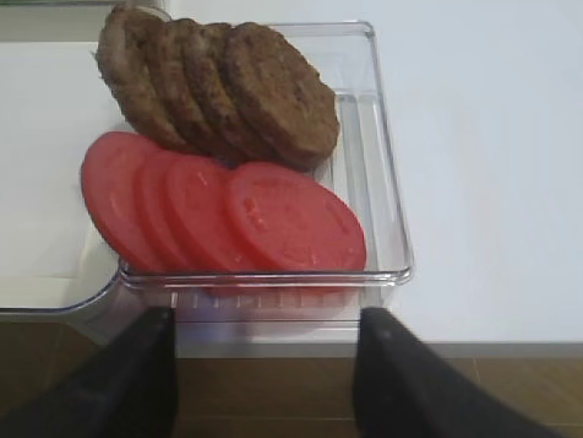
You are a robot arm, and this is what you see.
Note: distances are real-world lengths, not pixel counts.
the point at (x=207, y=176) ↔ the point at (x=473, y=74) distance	22 centimeters
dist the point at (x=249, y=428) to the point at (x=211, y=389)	10 centimeters
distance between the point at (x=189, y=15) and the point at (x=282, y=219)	24 centimeters
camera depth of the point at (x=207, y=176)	31 centimeters
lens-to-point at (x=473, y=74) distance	43 centimeters
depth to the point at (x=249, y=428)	104 centimeters
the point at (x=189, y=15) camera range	47 centimeters
